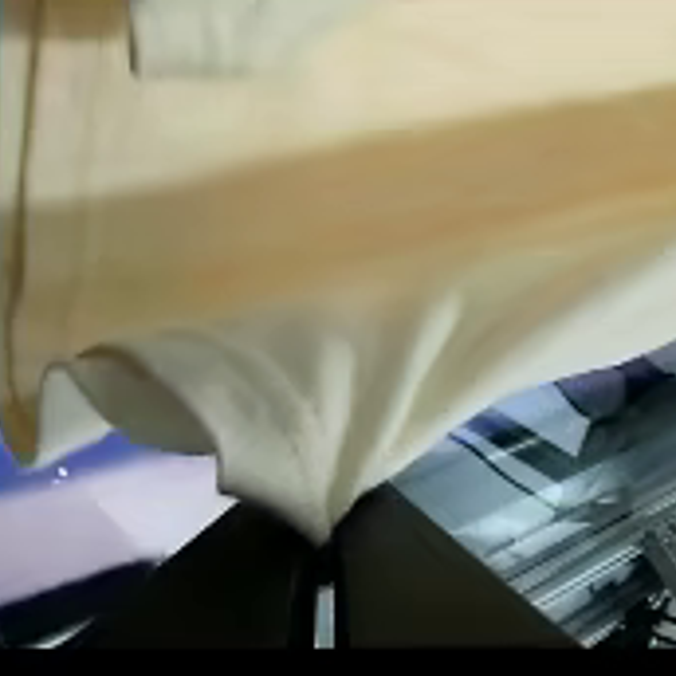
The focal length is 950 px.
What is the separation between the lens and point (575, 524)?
0.59m

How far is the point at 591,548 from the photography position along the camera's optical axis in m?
0.61

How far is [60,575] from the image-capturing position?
12.05 inches

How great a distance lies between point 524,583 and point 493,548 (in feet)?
0.22

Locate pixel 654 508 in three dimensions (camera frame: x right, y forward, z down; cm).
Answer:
(22.0, 66.1, 11.9)

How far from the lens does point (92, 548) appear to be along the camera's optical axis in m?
0.31

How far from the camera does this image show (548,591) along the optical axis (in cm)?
59.5

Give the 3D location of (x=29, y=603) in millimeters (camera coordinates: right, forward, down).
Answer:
(-100, 304, 86)

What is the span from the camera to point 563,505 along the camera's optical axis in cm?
56.0

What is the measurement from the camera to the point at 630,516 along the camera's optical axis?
644mm

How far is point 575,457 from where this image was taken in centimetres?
52.8

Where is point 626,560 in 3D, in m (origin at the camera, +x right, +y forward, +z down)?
(0.196, 0.646, 0.151)

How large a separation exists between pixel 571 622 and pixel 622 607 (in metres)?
0.07

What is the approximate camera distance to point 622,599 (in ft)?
2.52

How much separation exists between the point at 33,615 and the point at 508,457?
0.25m
